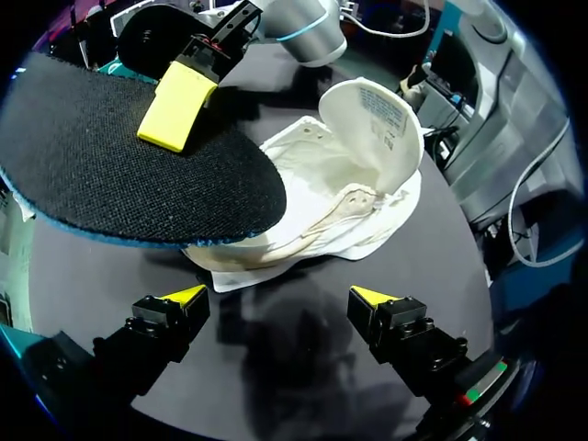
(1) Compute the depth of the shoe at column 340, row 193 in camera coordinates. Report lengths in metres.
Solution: 0.11 metres
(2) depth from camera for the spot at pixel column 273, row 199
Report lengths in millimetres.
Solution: 99 millimetres
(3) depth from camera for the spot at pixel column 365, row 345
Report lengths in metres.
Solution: 0.17 metres
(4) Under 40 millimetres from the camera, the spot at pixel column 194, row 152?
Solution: No
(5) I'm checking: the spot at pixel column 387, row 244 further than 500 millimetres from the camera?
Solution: No
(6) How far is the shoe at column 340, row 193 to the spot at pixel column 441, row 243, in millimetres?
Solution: 240 millimetres
